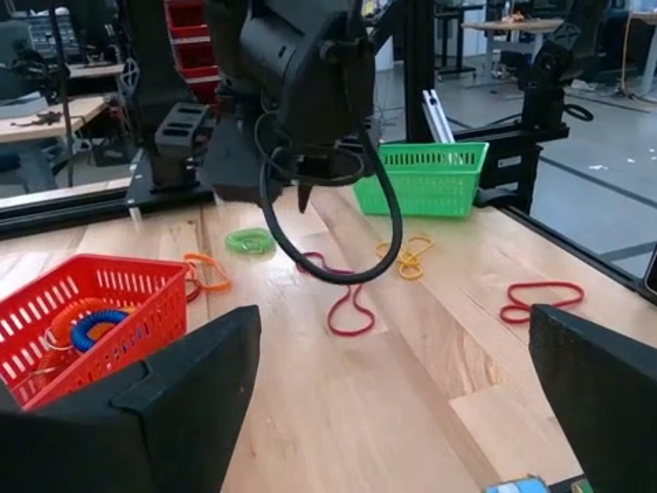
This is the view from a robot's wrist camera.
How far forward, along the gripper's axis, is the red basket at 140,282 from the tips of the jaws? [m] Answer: 0.221 metres
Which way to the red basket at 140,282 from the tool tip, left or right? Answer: left
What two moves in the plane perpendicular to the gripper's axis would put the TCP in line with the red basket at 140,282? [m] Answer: left 0.183 metres; down 0.087 metres
